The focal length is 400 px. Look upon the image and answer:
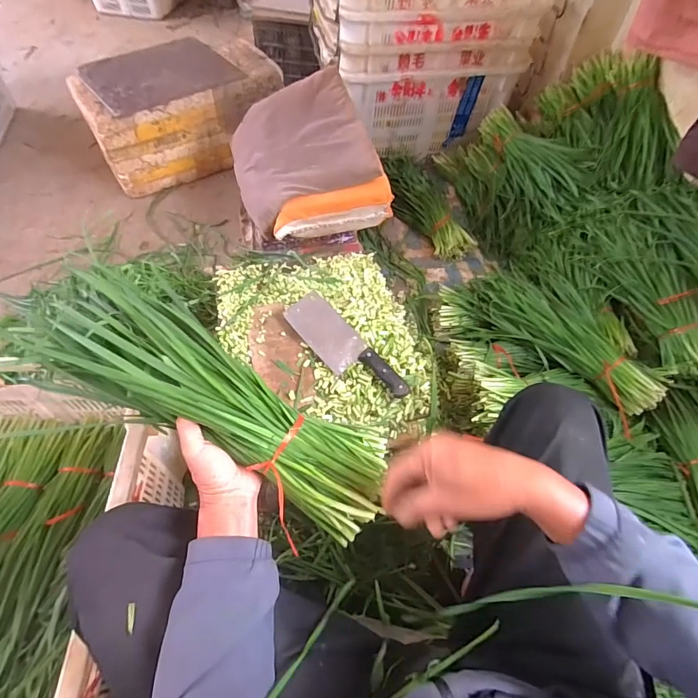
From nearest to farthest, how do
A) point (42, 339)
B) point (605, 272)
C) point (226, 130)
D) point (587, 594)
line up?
1. point (587, 594)
2. point (42, 339)
3. point (605, 272)
4. point (226, 130)

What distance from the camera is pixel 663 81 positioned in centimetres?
106.6

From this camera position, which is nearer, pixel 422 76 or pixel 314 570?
pixel 314 570

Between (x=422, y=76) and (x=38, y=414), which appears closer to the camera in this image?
(x=38, y=414)

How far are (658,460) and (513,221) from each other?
77.4 centimetres

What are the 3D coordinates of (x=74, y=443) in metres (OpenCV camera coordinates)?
(-0.507, 0.174, 0.738)

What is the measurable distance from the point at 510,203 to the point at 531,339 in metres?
0.51

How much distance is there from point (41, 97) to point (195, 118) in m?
1.07

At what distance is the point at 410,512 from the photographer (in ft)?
1.30

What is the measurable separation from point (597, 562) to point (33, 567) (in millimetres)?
730

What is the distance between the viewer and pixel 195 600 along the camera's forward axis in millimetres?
390

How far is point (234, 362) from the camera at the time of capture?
1.557 feet

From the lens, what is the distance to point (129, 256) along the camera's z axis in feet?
4.28

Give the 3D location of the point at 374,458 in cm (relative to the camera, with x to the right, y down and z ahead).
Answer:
(3.1, 13.0, 47.5)

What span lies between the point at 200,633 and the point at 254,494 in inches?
5.36

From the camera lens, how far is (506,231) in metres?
1.29

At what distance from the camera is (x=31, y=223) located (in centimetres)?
137.9

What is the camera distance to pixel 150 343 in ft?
1.47

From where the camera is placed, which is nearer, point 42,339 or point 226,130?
point 42,339

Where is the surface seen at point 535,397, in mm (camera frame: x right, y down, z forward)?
(249, 65, 534)

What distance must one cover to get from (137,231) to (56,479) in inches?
38.84

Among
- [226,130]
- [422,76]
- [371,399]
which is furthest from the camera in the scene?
[226,130]

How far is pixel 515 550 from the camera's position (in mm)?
472
